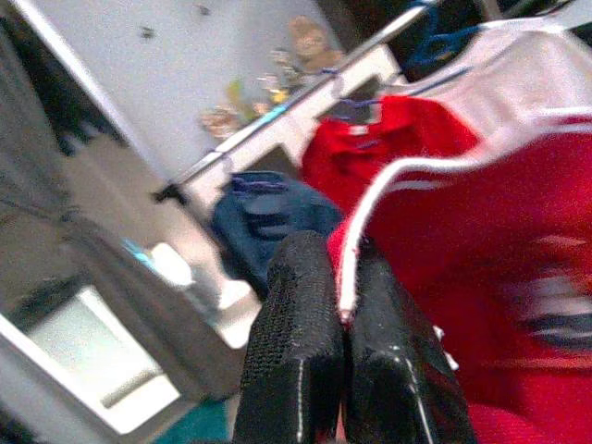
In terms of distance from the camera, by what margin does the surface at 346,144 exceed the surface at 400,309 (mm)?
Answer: 650 mm
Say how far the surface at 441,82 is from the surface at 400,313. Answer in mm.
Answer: 741 mm
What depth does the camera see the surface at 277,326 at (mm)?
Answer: 62 mm
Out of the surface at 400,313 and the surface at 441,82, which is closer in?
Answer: the surface at 400,313
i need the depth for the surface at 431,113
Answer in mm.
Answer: 618 mm
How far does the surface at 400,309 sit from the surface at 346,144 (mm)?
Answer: 673 mm
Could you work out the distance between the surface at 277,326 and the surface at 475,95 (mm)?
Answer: 747 mm
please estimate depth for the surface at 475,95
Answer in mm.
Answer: 685 mm
